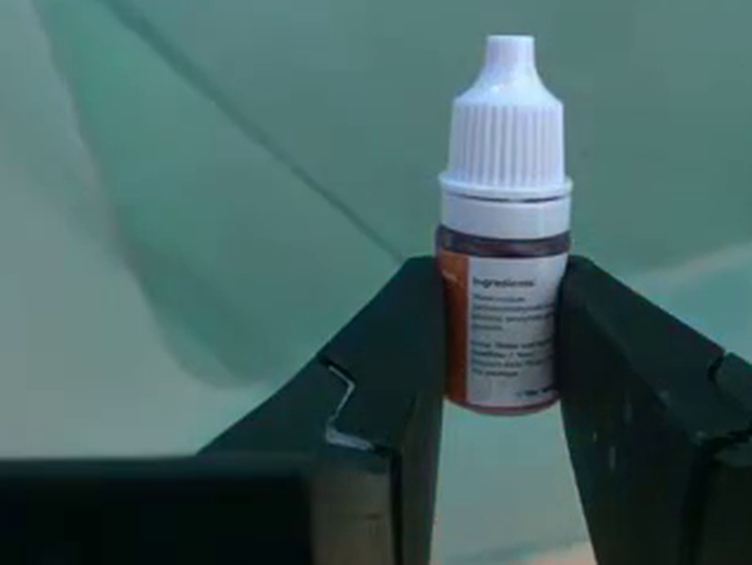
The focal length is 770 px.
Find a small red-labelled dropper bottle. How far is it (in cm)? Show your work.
Pixel: (502, 232)
Edges: (495, 412), (510, 37)
Size in the image = sqrt((510 - 495)**2 + (412 - 37)**2) = 375 px
Actual size ~ 4.8 cm
Depth = focal length * actual size / size in the image = 770 * 4.8 / 375 = 9.9 cm
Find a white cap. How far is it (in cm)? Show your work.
Pixel: (507, 112)
Edges: (506, 36), (506, 199)
Size in the image = 199 - 36 = 163 px
Actual size ~ 2.2 cm
Depth = focal length * actual size / size in the image = 770 * 2.2 / 163 = 10.4 cm
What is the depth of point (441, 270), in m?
0.101
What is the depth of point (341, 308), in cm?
16.5
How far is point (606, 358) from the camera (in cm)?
8.6
